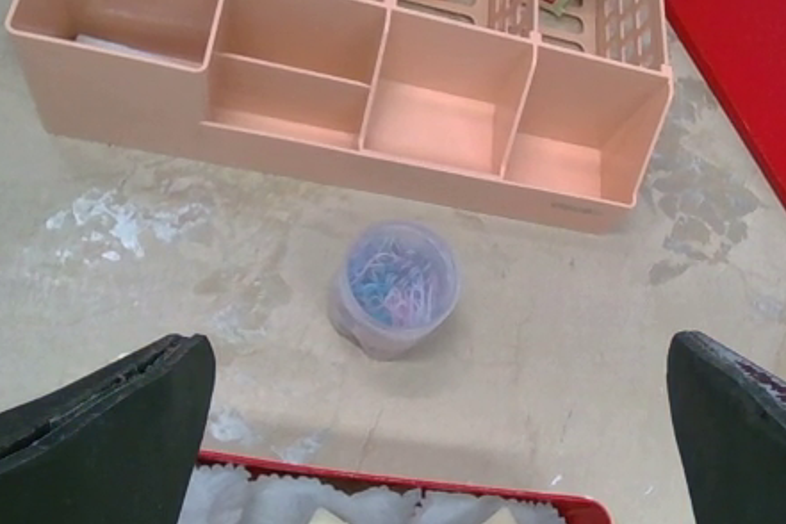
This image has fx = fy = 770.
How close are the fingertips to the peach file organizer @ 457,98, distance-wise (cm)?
32.2
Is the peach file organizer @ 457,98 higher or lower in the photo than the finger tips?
higher
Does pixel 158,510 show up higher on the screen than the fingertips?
no
